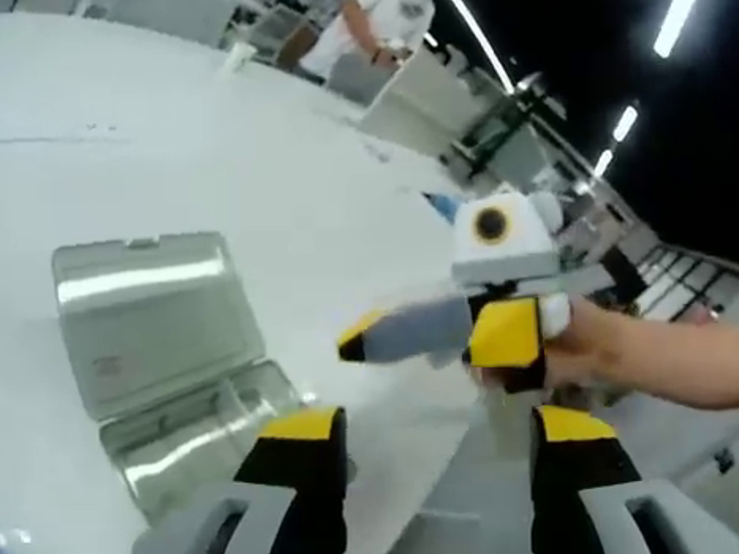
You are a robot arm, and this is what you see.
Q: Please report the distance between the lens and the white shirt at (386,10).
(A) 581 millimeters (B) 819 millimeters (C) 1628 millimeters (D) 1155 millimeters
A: D
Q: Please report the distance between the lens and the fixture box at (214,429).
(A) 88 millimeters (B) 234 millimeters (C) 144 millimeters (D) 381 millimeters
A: B
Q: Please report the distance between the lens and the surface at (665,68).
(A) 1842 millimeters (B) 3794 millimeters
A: A
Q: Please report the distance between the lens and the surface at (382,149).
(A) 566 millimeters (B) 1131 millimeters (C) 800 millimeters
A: B
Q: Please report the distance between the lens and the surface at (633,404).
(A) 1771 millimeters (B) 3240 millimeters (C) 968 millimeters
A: A
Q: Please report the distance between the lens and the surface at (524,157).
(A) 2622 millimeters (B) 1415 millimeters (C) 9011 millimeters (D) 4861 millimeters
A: D
